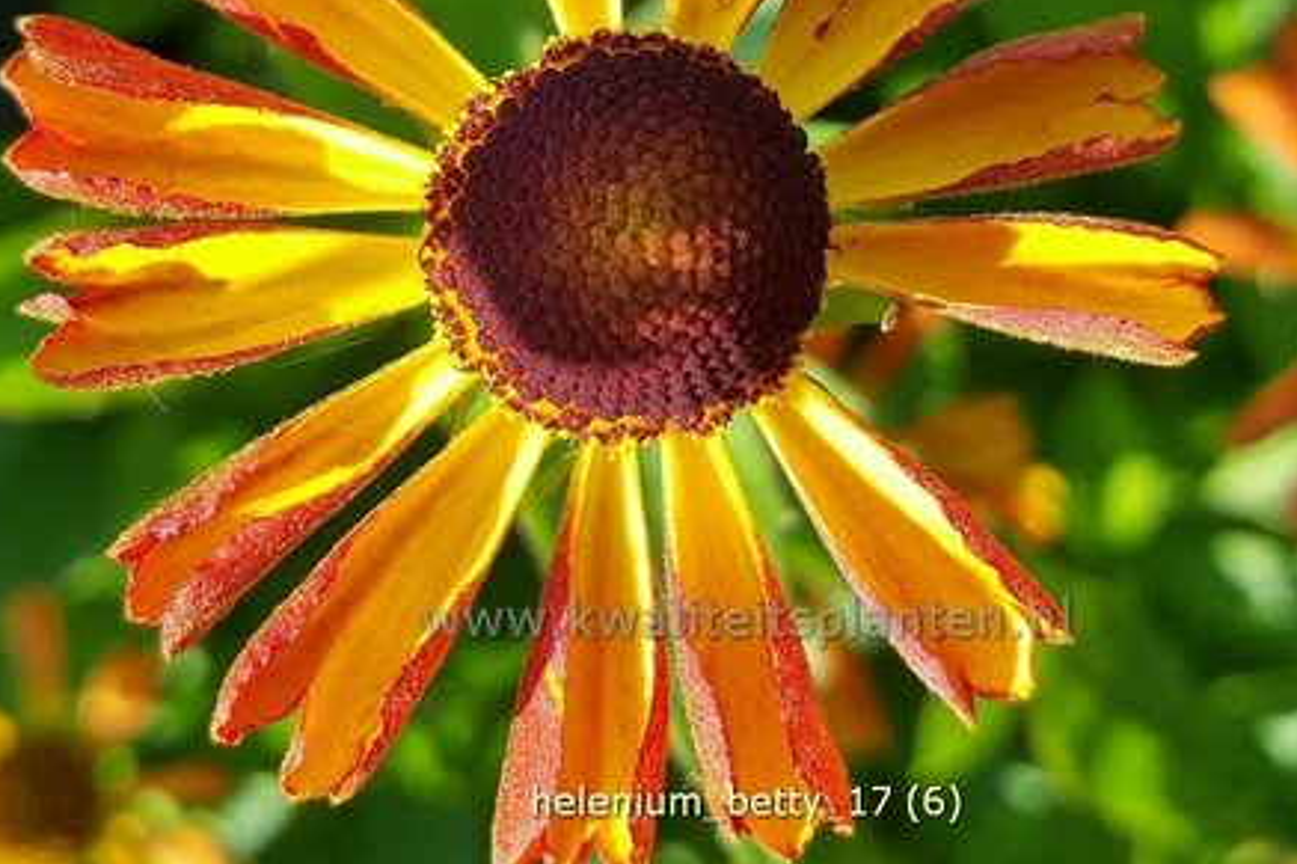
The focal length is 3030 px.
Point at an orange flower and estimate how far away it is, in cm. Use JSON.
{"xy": [595, 271], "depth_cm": 13.5}
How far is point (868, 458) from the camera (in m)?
0.14
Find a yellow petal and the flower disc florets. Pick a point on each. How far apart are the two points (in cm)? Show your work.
Yellow petal: at (589, 693), depth ≈ 13.5 cm
Flower disc florets: at (627, 239), depth ≈ 13.5 cm
Offset in the image plane ≈ 2.0 cm
Depth offset = 13.5 − 13.5 = 0.0 cm
Straight-line distance = √(offset in the image plane² + depth offset²) = √(2.0² + 0.0²) = 2.0 cm
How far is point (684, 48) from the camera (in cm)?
13.9
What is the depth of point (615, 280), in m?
0.14
